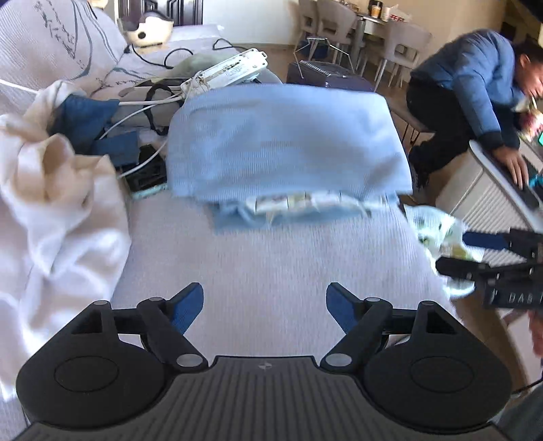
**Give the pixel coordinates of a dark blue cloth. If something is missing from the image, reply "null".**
column 85, row 115

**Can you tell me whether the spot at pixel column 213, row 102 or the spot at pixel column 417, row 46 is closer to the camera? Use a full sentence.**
Between the spot at pixel column 417, row 46 and the spot at pixel column 213, row 102, the nearer to the camera turns out to be the spot at pixel column 213, row 102.

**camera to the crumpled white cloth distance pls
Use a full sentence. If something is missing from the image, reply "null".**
The estimated depth of the crumpled white cloth from the camera is 174 mm.

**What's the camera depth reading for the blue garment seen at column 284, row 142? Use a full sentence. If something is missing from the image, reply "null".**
From the viewpoint of this photo, the blue garment seen at column 284, row 142 is 292 mm away.

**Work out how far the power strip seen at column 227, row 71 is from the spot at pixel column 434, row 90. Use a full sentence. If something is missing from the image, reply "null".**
The actual distance between the power strip seen at column 227, row 71 and the spot at pixel column 434, row 90 is close to 874 mm.

